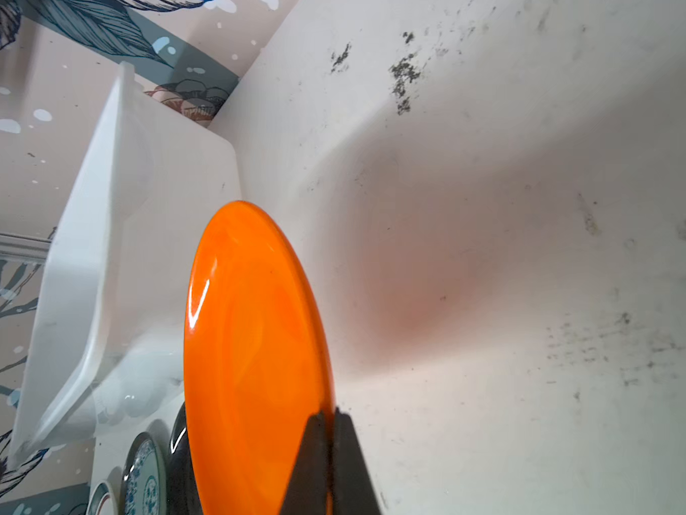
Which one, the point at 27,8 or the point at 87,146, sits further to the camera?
the point at 87,146

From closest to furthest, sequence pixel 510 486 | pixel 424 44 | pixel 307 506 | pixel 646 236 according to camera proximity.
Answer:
pixel 307 506 → pixel 646 236 → pixel 510 486 → pixel 424 44

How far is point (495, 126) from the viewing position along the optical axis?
20.5cm

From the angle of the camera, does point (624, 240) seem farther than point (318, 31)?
No

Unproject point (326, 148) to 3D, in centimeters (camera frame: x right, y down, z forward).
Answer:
(-1.6, -9.6, 31.5)

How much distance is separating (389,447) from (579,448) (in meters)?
0.105

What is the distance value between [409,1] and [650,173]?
0.702 ft

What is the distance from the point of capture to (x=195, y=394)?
0.612 feet

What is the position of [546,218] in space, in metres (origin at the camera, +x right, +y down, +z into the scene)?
(0.105, -0.019, 0.180)

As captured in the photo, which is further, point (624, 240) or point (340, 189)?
point (340, 189)

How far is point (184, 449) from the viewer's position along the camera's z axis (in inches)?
15.25

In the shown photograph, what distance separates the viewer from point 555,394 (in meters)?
0.168

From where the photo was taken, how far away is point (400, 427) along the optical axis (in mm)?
221

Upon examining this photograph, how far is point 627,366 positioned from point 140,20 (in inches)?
22.00

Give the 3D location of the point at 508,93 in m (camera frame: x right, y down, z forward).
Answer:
(0.099, -0.092, 0.202)

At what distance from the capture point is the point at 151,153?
30.9 cm

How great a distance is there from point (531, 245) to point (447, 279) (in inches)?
1.97

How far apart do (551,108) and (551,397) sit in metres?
0.139

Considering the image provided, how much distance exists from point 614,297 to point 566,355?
1.27 inches

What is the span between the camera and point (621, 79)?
16.5cm

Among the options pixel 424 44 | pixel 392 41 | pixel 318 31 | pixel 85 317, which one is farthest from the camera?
pixel 85 317

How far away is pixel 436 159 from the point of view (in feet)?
0.754

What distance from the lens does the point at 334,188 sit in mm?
298
